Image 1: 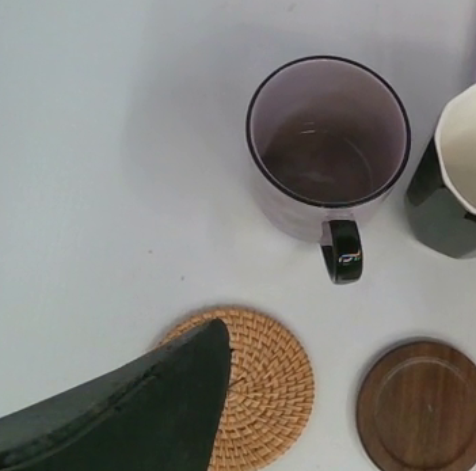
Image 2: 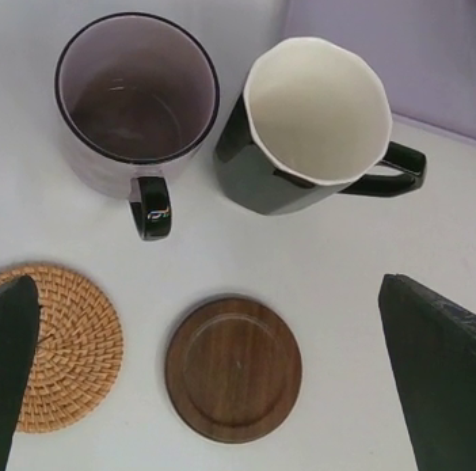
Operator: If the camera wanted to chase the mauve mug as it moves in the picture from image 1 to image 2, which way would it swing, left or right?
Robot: left
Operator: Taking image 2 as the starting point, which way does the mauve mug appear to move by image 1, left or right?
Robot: right
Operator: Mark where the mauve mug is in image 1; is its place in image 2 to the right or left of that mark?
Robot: left
